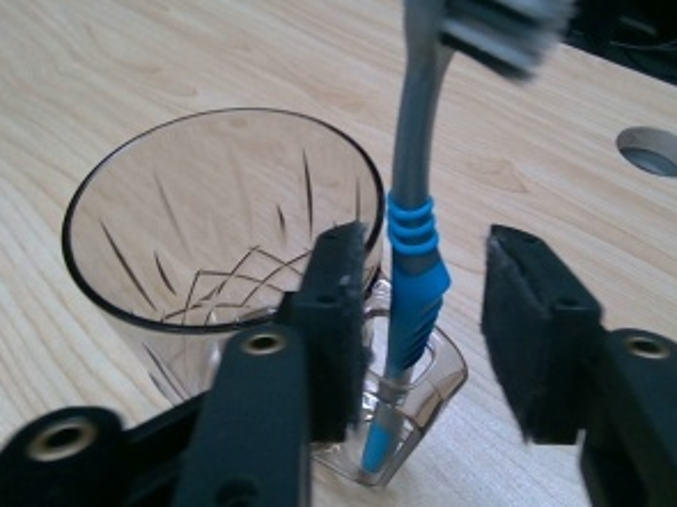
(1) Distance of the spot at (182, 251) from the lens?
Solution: 175 millimetres.
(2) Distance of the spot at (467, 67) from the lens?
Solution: 357 millimetres.
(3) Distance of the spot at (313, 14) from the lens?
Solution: 414 millimetres.
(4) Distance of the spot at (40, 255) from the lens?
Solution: 252 millimetres.
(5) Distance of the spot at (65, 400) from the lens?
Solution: 203 millimetres.
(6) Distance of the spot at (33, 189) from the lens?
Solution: 283 millimetres.
